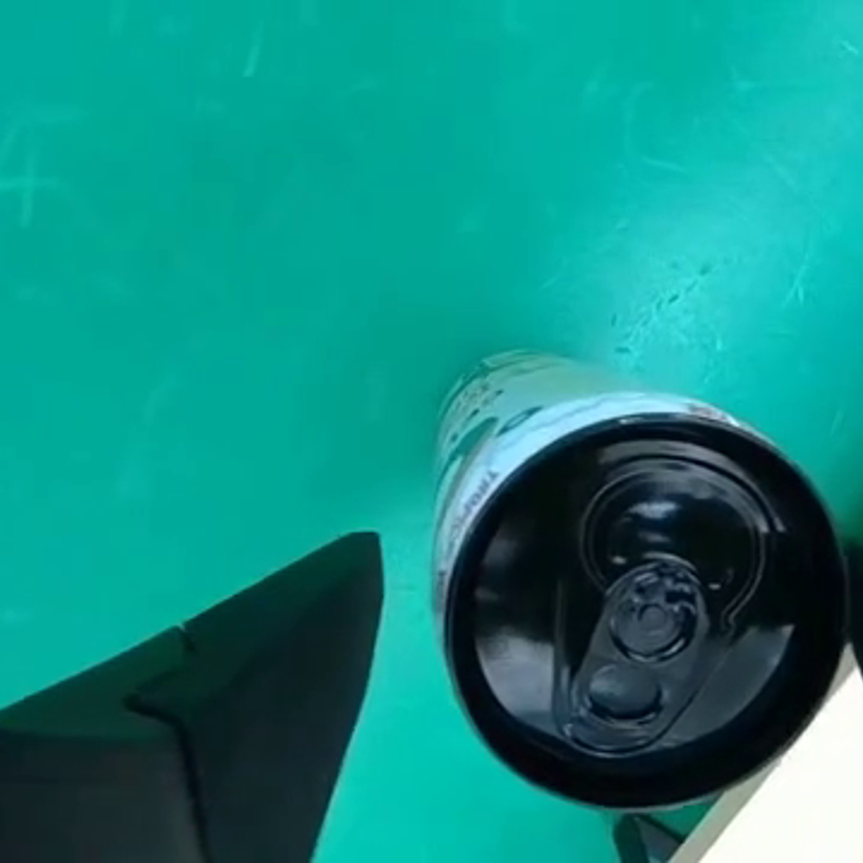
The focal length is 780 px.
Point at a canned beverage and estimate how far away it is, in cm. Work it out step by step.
Position in the image: (641, 586)
Edges: (435, 581), (845, 581)
Span in the image = 845 − 435 = 410 px
True span ≈ 5.6 cm
Depth = focal length × true span ÷ span in the image = 780 × 5.6 ÷ 410 = 10.7 cm
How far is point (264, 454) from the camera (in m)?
0.240
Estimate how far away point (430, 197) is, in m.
0.236
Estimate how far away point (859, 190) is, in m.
0.256
